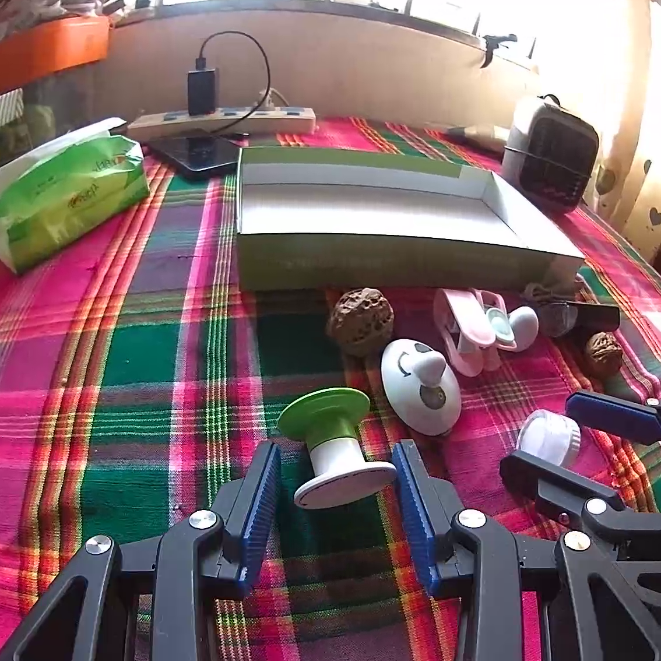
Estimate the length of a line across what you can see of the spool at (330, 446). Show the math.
Physical span ≈ 4.0 cm
Edges: (311, 392), (350, 502)
Apparent span = sqrt((350 - 311)^2 + (502 - 392)^2) = 117 px
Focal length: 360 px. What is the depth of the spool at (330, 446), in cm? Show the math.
Depth = focal length * physical span / apparent span = 360 * 4.0 / 117 = 12.3 cm
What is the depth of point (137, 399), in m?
0.14
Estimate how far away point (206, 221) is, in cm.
23.1
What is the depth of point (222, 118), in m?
0.37
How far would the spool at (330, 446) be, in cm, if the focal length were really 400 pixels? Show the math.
Depth = focal length * physical span / apparent span = 400 * 4.0 / 117 = 13.7 cm
